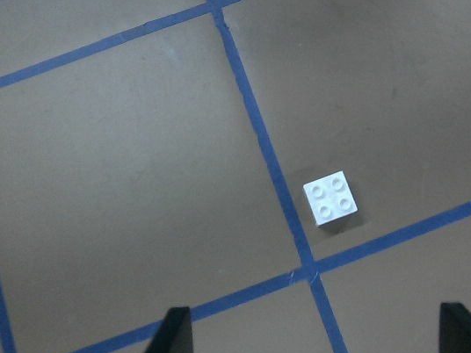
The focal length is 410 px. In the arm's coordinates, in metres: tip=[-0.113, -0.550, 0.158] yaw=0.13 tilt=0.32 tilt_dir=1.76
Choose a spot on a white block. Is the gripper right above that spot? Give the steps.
White block: pixel (329, 194)
Spot straight below the gripper: (304, 285)
Offset right in the image ≈ 0.020 m
Offset up in the image ≈ 0.067 m
Image right, in the arm's axes = (cos(yaw), sin(yaw)) = (cos(0.13), sin(0.13)) = (0.992, 0.130)
Image up, in the arm's axes = (-sin(yaw), cos(yaw)) = (-0.130, 0.992)
Move = offset right * image right + offset up * image up = 0.020 * (0.992, 0.130) + 0.067 * (-0.130, 0.992) = (0.011, 0.069) m
New position = tip + move = (-0.113, -0.550) + (0.011, 0.069) = (-0.102, -0.481) m
Length of the move = sqrt(0.011^2 + 0.069^2) = 0.070 m
Lined up (within 0.02 m)? 0.070 >= 0.02, so no
